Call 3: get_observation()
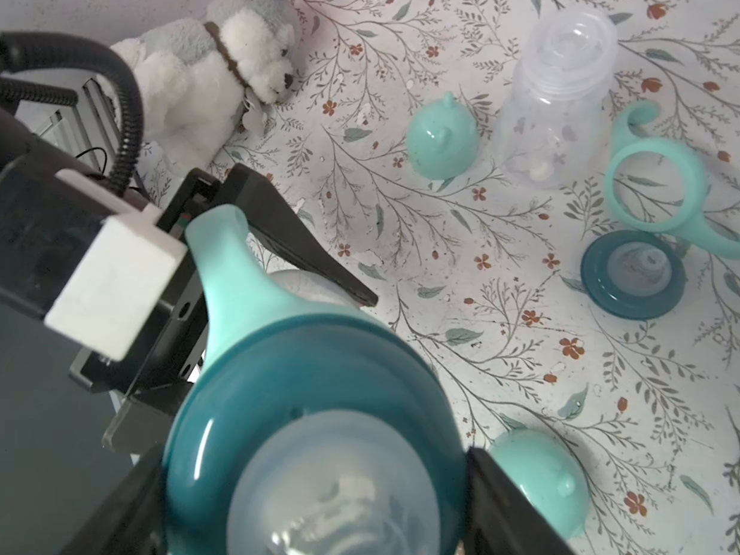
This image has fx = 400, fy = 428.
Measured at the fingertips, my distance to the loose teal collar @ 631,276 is 32.1 centimetres.
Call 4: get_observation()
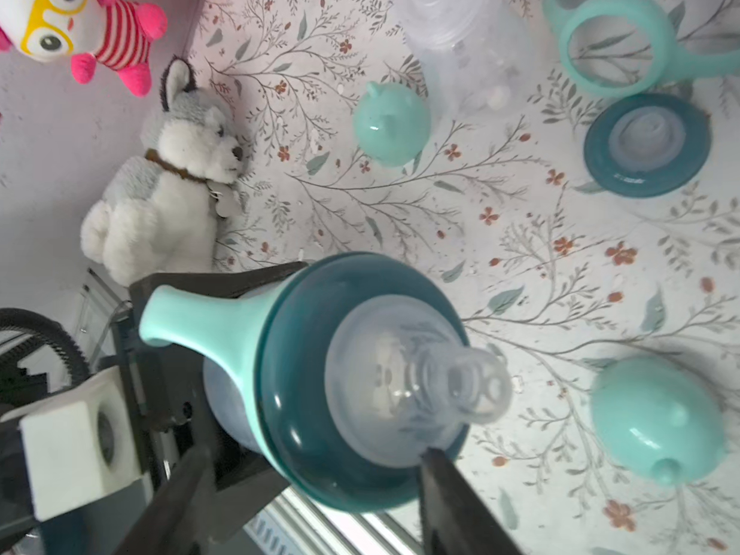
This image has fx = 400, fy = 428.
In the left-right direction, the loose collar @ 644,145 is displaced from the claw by 21.0 centimetres to the right.
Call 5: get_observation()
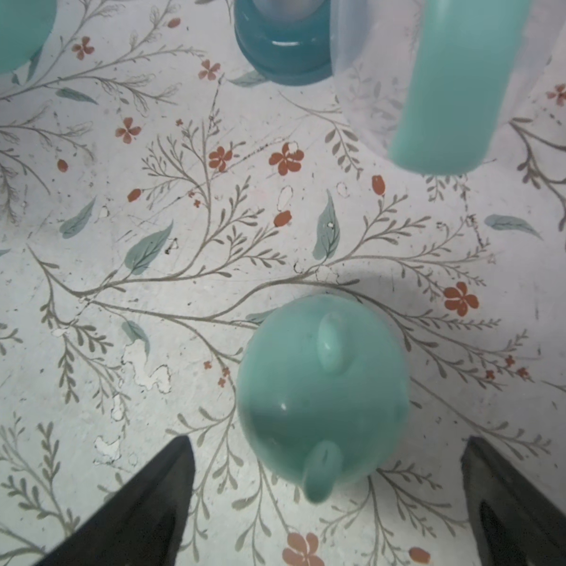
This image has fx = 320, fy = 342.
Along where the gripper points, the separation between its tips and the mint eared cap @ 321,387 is 0.8 centimetres.
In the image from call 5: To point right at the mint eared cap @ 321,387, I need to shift 0.3 centimetres to the left and 1.8 centimetres up.
